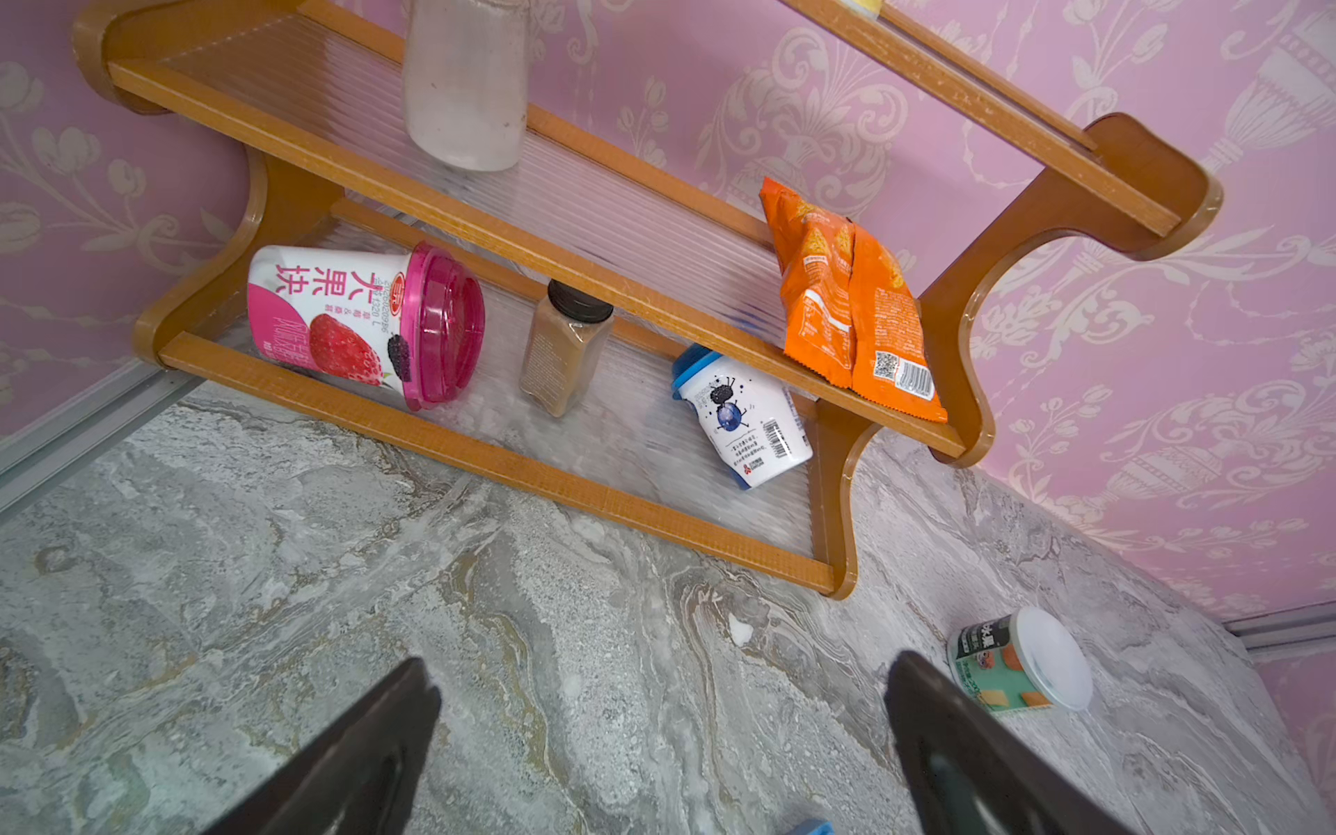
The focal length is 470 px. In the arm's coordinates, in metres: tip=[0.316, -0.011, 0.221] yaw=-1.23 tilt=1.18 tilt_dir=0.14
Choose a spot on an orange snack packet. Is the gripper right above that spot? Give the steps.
Orange snack packet: pixel (814, 236)
Spot straight below the gripper: (491, 756)
Offset right in the picture ≈ 0.107 m
Offset up in the picture ≈ 0.232 m
Picture right, in the arm's axes = (cos(yaw), sin(yaw)) = (cos(-1.23), sin(-1.23)) = (0.334, -0.942)
Picture up, in the arm's axes = (-sin(yaw), cos(yaw)) = (0.942, 0.334)
Move = offset right × picture right + offset up × picture up = 0.107 × (0.334, -0.942) + 0.232 × (0.942, 0.334) = (0.254, -0.023) m
Target = tip + move = (0.316, -0.011) + (0.254, -0.023) = (0.570, -0.034) m
Length of the move = √(0.254² + (-0.023)²) = 0.255 m
Lined up (within 0.02 m)? 0.255 ≥ 0.02, so no
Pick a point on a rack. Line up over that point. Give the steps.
Rack: pixel (275, 71)
Spot straight below the gripper: (491, 756)
Offset right in the picture ≈ -0.193 m
Offset up in the picture ≈ 0.271 m
Picture right, in the arm's axes = (cos(yaw), sin(yaw)) = (cos(-1.23), sin(-1.23)) = (0.334, -0.942)
Picture up, in the arm's axes = (-sin(yaw), cos(yaw)) = (0.942, 0.334)
Move = offset right × picture right + offset up × picture up = -0.193 × (0.334, -0.942) + 0.271 × (0.942, 0.334) = (0.191, 0.272) m
Target = tip + move = (0.316, -0.011) + (0.191, 0.272) = (0.507, 0.261) m
Length of the move = √(0.191² + 0.272²) = 0.332 m
Lined up before moving (within 0.02 m)? 0.332 ≥ 0.02, so no
